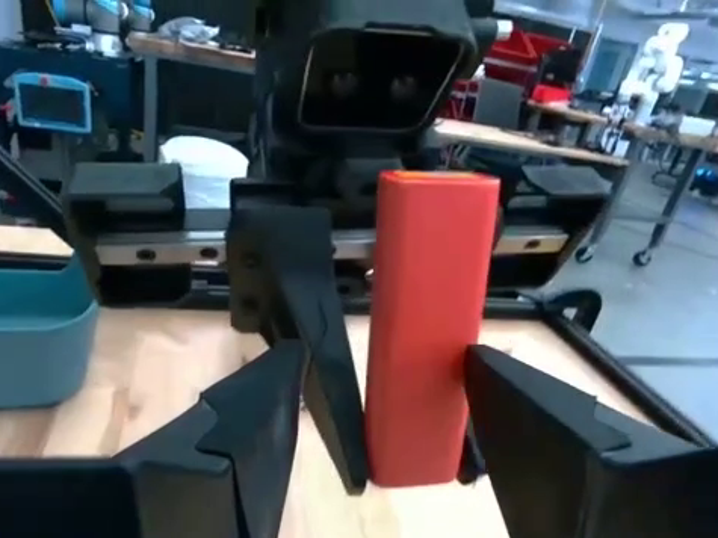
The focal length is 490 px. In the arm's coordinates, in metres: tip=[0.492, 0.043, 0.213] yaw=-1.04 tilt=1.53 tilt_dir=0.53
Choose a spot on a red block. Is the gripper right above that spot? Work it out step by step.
Red block: pixel (437, 204)
Where the gripper would land: (376, 357)
Offset right in the picture ~ 0.007 m
Offset up in the picture ~ 0.005 m
Picture right, in the arm's axes = (cos(yaw), sin(yaw)) = (cos(-1.04), sin(-1.04)) = (0.506, -0.862)
Picture up, in the arm's axes = (-sin(yaw), cos(yaw)) = (0.862, 0.506)
Move = offset right * picture right + offset up * picture up = 0.007 * (0.506, -0.862) + 0.005 * (0.862, 0.506) = (0.008, -0.004) m
Goal = tip + move = (0.492, 0.043) + (0.008, -0.004) = (0.500, 0.039) m
Distance to move = sqrt(0.008**2 + (-0.004)**2) = 0.009 m
Lined up (within 0.02 m)? 0.009 < 0.02, so yes
